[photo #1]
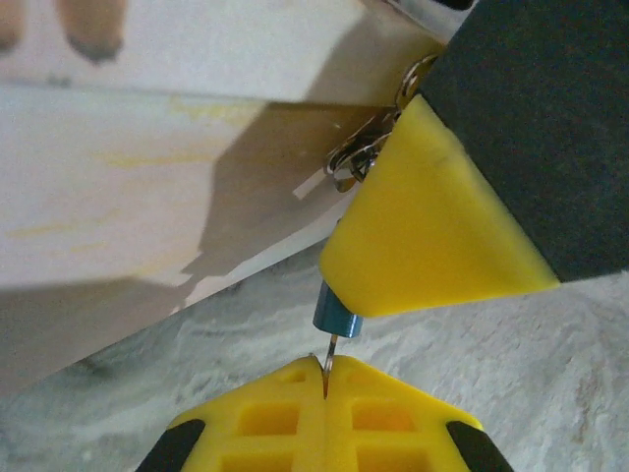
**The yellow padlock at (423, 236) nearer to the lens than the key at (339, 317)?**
yes

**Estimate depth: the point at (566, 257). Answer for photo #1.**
approx. 5.2 cm

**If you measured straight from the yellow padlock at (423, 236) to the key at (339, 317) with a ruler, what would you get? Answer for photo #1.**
approx. 3.2 cm

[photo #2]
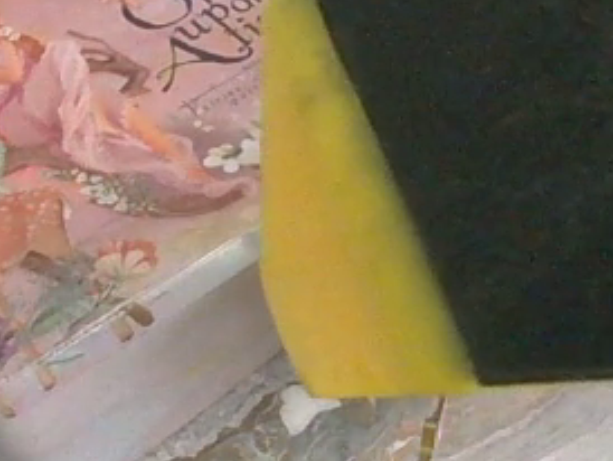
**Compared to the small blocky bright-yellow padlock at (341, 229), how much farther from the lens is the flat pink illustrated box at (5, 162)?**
approx. 22.6 cm

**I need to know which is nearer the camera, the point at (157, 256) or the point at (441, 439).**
the point at (157, 256)

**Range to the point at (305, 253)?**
approx. 7.0 cm

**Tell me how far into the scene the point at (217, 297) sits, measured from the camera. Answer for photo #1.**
approx. 14.8 cm

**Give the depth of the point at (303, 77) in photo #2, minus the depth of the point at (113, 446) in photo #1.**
-4.3 cm

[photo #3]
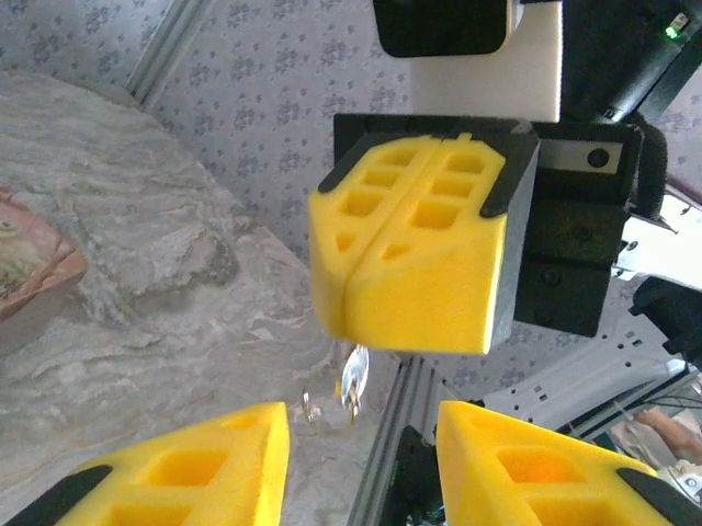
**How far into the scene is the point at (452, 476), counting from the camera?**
approx. 7.9 cm

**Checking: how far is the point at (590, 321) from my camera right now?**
approx. 13.9 cm

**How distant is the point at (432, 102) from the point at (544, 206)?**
approx. 5.3 cm

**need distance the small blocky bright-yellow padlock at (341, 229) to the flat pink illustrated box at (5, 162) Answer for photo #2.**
approx. 24.7 cm

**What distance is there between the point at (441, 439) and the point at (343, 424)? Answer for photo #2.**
approx. 3.6 cm

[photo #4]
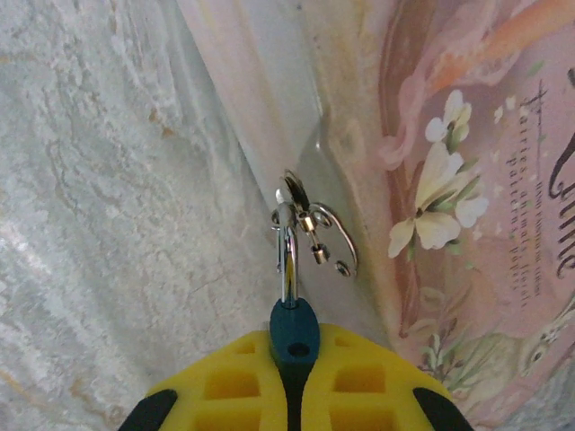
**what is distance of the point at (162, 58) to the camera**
approx. 12.6 cm

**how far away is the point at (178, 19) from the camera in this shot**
approx. 12.3 cm

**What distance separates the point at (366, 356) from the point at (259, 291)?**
approx. 11.3 cm

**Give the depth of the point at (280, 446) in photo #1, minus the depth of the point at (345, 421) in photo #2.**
-26.2 cm

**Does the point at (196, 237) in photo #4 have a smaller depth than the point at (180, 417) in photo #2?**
yes

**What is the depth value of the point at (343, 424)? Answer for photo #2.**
approx. 32.0 cm

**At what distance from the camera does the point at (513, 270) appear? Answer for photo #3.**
approx. 11.2 cm

